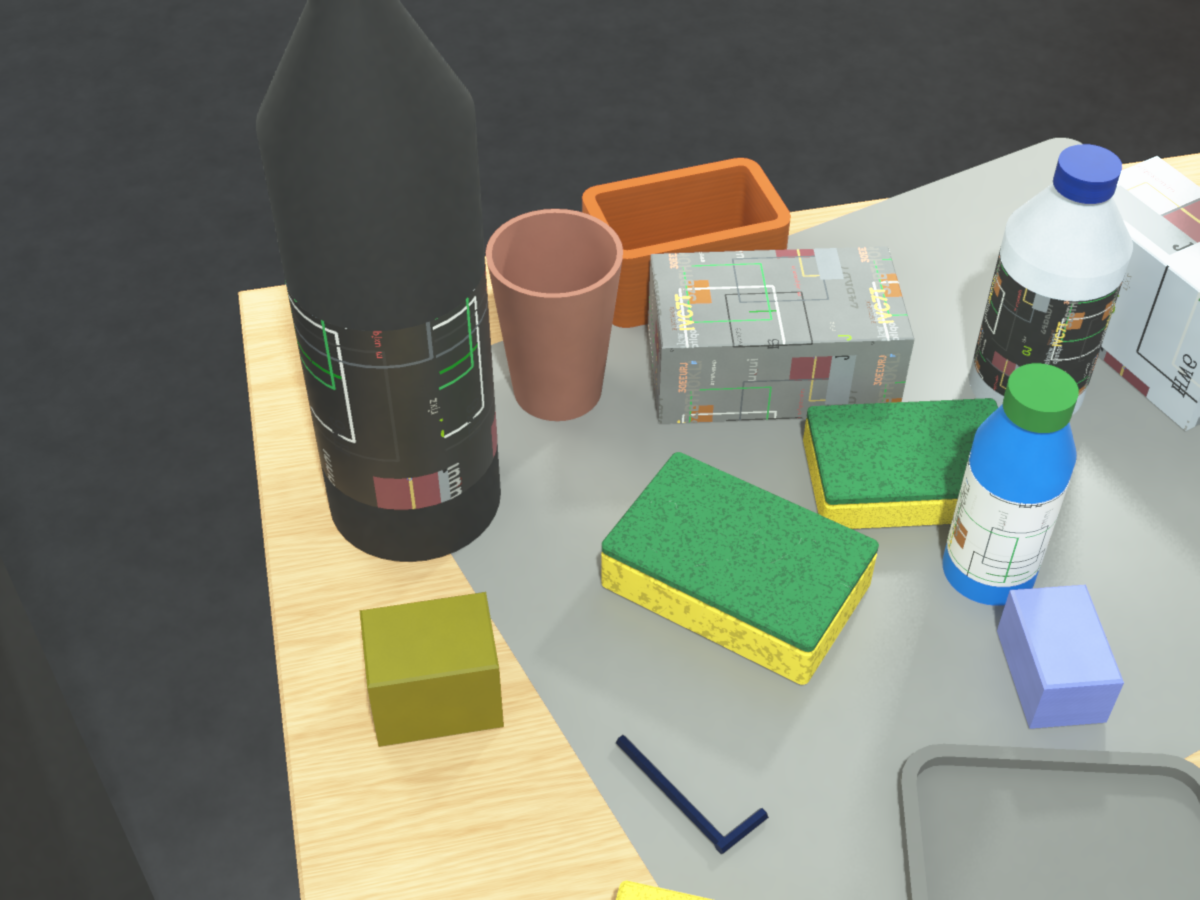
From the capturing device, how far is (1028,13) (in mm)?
2596

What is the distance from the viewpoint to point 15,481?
73.76 inches

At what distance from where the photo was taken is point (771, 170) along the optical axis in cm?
229.9

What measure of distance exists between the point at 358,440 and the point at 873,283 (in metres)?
0.29

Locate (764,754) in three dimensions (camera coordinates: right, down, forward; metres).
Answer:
(0.073, 0.136, 0.688)

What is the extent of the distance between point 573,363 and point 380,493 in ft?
0.42

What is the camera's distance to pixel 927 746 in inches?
26.72

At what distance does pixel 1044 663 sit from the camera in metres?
0.68

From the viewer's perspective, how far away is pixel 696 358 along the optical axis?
792mm

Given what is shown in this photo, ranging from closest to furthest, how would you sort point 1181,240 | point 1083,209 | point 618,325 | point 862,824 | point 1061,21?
point 862,824, point 1083,209, point 1181,240, point 618,325, point 1061,21

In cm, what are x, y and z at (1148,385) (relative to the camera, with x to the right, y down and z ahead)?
(29.7, -3.5, 83.5)

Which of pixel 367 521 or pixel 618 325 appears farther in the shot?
pixel 618 325

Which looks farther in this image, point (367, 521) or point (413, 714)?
point (367, 521)

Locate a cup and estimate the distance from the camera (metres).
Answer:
(558, 324), 0.765 metres

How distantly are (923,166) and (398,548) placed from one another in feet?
5.66

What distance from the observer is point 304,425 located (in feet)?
2.71

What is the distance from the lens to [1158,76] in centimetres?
247.0

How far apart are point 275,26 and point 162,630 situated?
1.24 metres

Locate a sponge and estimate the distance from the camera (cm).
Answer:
[739,566], 71.9 cm
